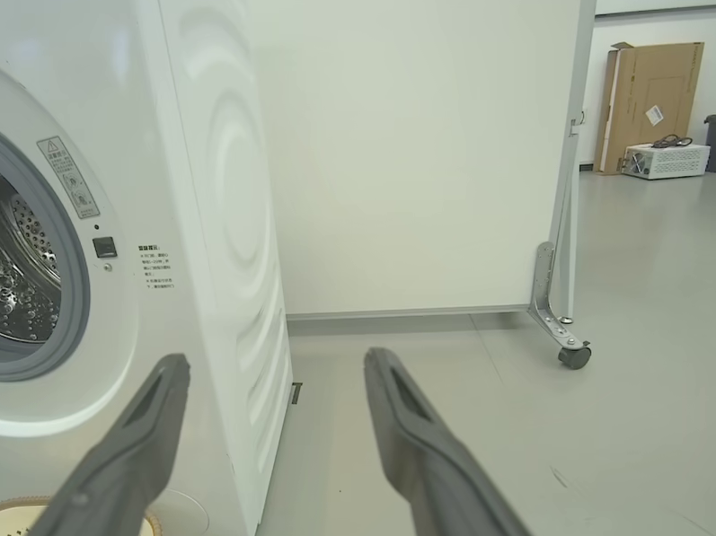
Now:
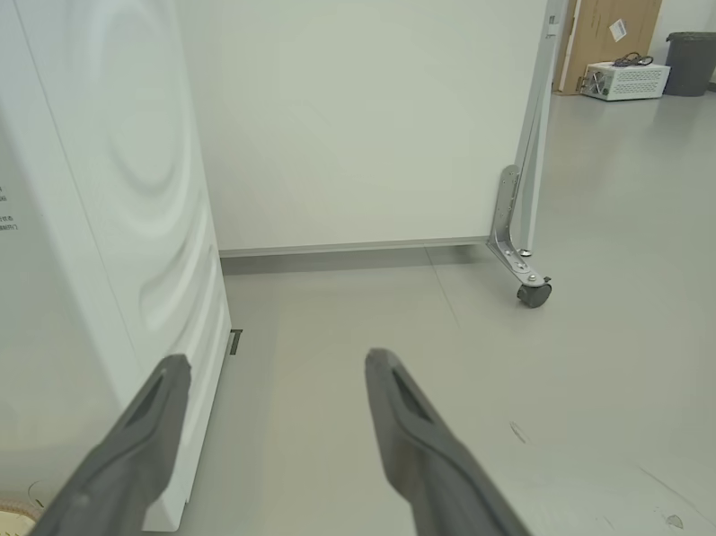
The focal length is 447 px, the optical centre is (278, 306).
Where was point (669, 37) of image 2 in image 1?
[707, 119]
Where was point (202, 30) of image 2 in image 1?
[276, 137]
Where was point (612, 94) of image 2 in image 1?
[653, 173]
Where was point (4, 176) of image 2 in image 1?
[172, 252]
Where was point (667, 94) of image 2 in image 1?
[710, 172]
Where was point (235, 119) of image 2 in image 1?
[300, 205]
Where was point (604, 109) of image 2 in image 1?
[646, 187]
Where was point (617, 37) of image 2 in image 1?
[654, 121]
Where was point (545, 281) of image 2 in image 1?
[584, 345]
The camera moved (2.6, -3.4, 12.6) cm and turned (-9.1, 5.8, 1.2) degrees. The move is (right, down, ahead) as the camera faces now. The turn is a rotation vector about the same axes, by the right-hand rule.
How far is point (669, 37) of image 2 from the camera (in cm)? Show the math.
Same point in image 1: (707, 119)
Lens distortion: too large to triangulate
Estimated depth ≈ 239.8 cm
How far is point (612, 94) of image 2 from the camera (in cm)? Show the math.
Same point in image 1: (653, 173)
Lens distortion: too large to triangulate
Estimated depth ≈ 226.6 cm
